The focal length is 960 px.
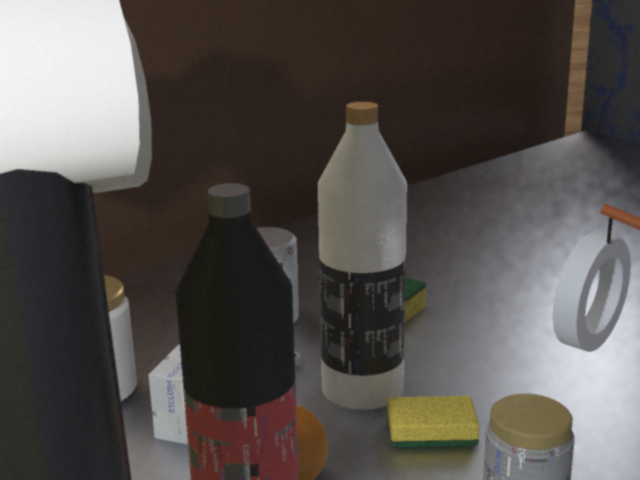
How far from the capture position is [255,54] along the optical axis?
1.45m

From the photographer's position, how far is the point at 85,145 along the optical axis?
41.6 cm

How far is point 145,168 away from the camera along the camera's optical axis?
0.54 metres

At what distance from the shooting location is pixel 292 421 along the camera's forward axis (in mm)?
746

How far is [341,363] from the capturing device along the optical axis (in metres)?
0.98

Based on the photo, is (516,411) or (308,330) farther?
(308,330)

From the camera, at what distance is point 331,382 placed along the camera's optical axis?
998 millimetres

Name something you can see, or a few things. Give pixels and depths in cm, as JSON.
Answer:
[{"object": "bottle", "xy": [237, 350], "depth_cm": 69.0}, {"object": "sponge", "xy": [432, 421], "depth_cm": 92.4}]

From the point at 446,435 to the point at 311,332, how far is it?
278 mm

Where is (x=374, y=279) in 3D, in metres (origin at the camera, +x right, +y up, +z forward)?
(0.053, -0.039, 0.938)

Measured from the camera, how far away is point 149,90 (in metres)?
1.35

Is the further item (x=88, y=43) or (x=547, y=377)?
(x=547, y=377)

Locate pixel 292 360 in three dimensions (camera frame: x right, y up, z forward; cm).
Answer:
(-2.1, -9.2, 73.0)

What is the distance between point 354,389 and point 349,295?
10.7cm

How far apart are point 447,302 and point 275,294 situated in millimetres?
566

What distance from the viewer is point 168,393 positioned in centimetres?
92.2

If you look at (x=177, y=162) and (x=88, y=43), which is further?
(x=177, y=162)

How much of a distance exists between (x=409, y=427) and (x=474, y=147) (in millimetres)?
1021
